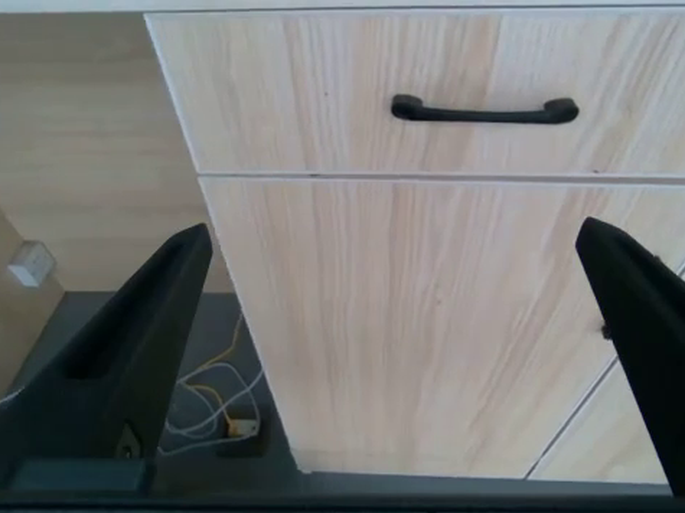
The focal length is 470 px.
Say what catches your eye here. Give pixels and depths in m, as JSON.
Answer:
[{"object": "drawer handle", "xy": [483, 116], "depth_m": 0.306}]

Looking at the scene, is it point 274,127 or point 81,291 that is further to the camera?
point 81,291

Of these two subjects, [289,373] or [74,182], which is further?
[74,182]

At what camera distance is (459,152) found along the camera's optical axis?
1.122 ft

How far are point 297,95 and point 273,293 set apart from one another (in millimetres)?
229

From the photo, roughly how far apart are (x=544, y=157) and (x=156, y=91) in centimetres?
76.2

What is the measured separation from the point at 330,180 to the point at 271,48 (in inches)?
4.32

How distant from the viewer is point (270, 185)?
0.374 meters

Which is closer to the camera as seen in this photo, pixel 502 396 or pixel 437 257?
pixel 437 257

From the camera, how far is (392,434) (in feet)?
2.613

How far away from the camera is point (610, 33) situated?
0.274 metres

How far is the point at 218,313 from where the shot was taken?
132.4 cm

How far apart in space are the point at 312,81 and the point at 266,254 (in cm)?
18.2

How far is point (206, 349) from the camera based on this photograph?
1.264 meters

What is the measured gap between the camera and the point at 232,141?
0.344 meters

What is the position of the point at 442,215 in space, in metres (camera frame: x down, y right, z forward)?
(-0.035, 0.084, 0.391)

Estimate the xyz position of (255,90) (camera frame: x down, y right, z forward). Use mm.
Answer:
(-109, -55, 311)

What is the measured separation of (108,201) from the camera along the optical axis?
3.641 feet
